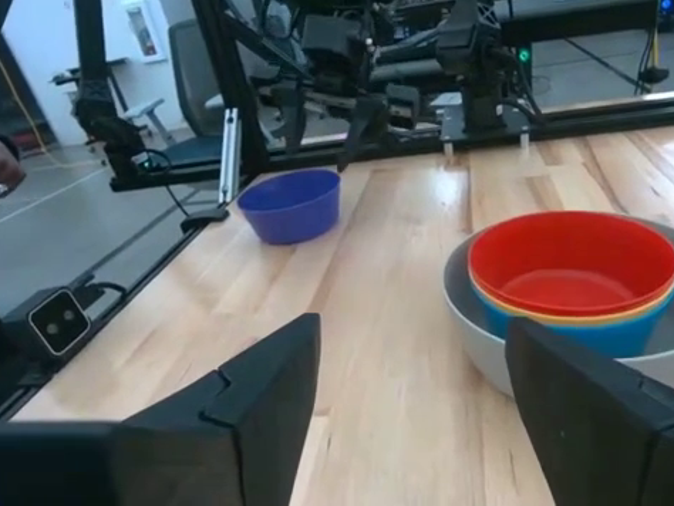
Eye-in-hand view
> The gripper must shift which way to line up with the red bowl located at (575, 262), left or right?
right
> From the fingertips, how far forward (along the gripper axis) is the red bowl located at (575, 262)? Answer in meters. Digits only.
0.204
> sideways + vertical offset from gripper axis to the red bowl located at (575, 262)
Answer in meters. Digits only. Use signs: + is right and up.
[0.127, -0.064]
